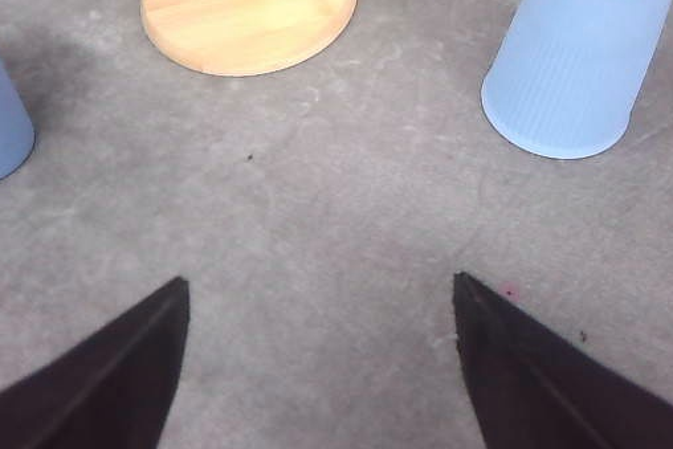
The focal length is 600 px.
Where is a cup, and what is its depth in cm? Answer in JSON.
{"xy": [565, 77], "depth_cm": 29.5}
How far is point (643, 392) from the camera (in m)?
0.081
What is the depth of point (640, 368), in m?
0.272
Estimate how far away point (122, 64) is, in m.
0.396
